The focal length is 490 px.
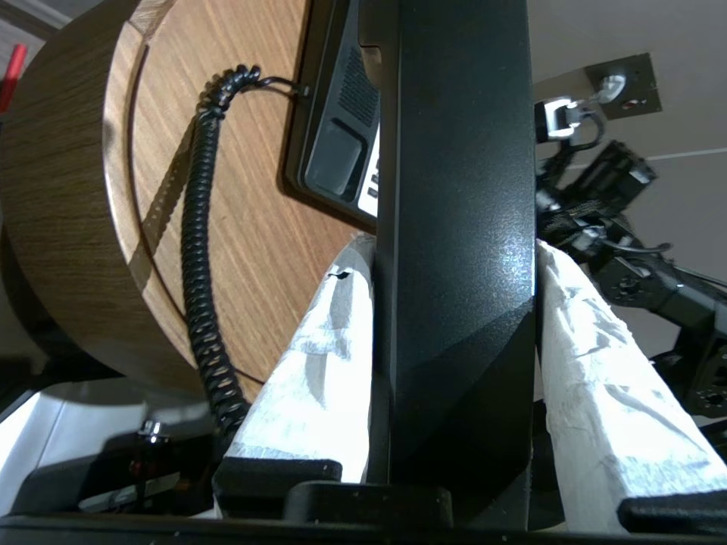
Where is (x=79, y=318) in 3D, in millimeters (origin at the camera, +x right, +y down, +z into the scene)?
(-206, 34, 379)

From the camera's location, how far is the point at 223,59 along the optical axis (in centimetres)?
36.6

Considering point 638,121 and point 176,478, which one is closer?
point 176,478

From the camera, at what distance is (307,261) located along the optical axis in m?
0.438

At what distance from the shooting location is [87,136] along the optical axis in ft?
1.000

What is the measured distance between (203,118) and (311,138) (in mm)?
83

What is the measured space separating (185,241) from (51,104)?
12.3cm

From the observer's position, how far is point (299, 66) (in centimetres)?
42.4

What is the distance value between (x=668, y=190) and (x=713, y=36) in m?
0.392

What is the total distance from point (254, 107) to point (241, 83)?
0.029 meters

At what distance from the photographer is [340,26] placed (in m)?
0.403

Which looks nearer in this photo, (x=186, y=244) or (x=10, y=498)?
(x=186, y=244)

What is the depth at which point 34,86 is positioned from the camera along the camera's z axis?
1.179 ft

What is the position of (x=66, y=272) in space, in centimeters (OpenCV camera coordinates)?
(-20.2, 0.1, 35.5)

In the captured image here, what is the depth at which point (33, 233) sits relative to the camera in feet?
1.188

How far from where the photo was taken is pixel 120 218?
0.304 m
